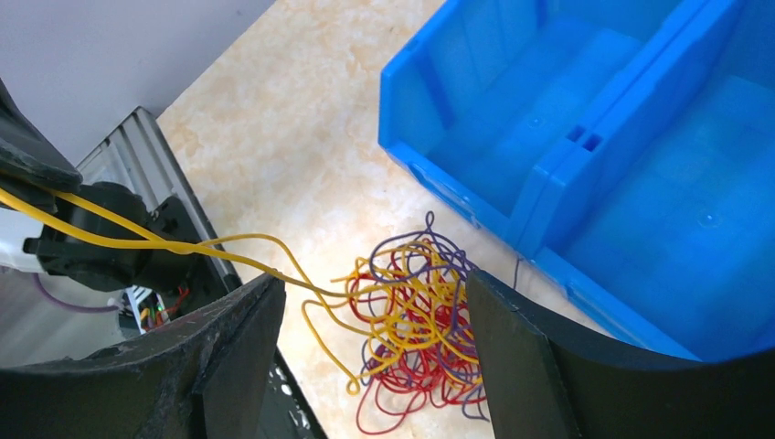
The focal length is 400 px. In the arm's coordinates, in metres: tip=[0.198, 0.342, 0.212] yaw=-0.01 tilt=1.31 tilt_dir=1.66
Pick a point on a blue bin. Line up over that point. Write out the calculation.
Blue bin: pixel (650, 233)
Spot straight below the gripper: (467, 342)
Error right in the picture ≈ 0.144 m
Error up in the picture ≈ 0.070 m
Picture right, in the arm's axes = (cos(yaw), sin(yaw)) = (cos(-0.01), sin(-0.01)) = (1.000, -0.010)
Picture up, in the arm's axes = (-sin(yaw), cos(yaw)) = (0.010, 1.000)
Move = error right × picture right + error up × picture up = 0.144 × (1.000, -0.010) + 0.070 × (0.010, 1.000) = (0.145, 0.069) m
New position = tip + move = (0.198, 0.342) + (0.145, 0.069) = (0.343, 0.411) m
Distance to move = √(0.145² + 0.069²) = 0.161 m
Lined up already (within 0.02 m)? 0.161 ≥ 0.02, so no
